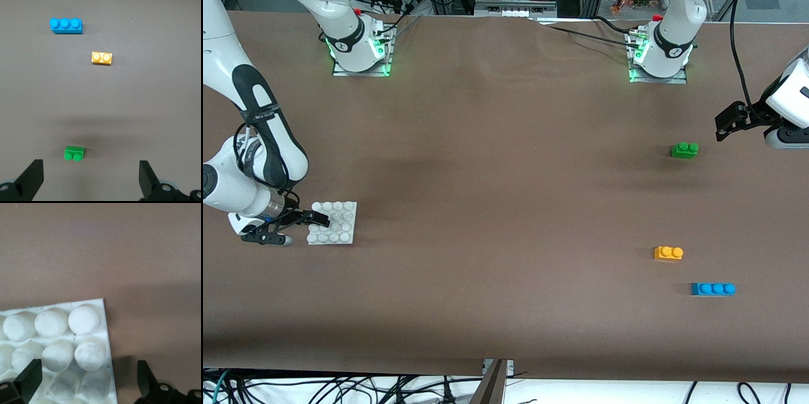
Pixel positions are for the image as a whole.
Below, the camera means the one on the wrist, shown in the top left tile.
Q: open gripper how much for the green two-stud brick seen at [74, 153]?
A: 0.063 metres
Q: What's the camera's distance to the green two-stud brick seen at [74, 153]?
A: 0.545 metres
